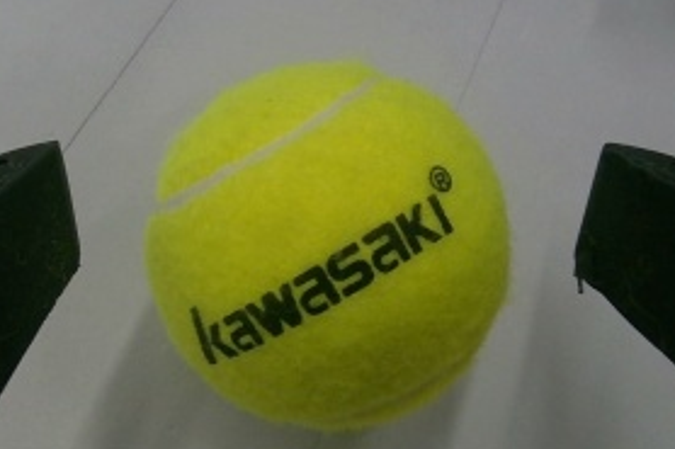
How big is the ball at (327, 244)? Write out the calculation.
True span ≈ 5.8 cm
Edge pixels: (327, 64), (327, 428)
Span in pixels = 428 - 64 = 364 px
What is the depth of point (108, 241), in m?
0.134
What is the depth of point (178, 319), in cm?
8.3
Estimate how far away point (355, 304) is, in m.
0.071
